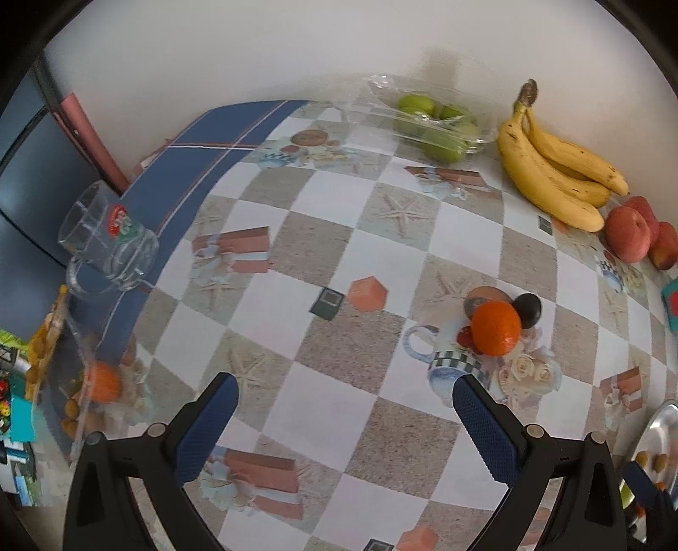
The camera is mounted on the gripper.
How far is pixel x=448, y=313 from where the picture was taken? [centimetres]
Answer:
19.2
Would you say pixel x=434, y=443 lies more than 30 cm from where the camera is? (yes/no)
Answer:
no
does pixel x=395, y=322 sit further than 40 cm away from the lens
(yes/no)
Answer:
no
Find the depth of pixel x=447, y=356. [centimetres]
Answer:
18.0
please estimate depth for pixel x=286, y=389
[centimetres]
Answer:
18.1
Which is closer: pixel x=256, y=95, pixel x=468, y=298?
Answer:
pixel x=468, y=298
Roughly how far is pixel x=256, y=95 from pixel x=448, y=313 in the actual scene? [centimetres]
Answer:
50.8
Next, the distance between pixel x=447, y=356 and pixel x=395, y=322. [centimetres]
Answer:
4.8
